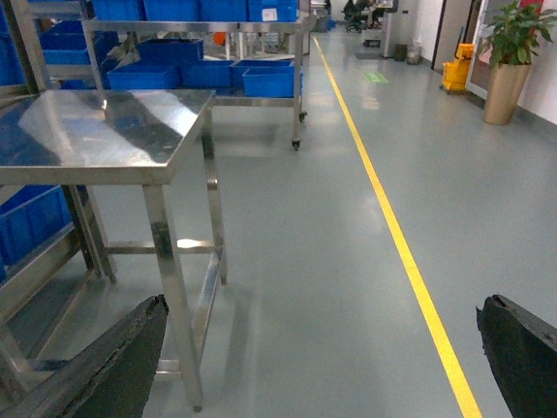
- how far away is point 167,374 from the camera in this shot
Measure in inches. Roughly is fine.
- I'd estimate 48 in.
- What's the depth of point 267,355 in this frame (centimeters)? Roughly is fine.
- Roughly 130 cm from the viewpoint.
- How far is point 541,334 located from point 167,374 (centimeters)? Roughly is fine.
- They're about 129 cm apart.
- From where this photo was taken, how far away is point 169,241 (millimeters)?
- It's about 812 mm away.
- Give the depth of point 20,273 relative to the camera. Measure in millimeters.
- The depth is 1236 mm.
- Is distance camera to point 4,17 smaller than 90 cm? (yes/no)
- no
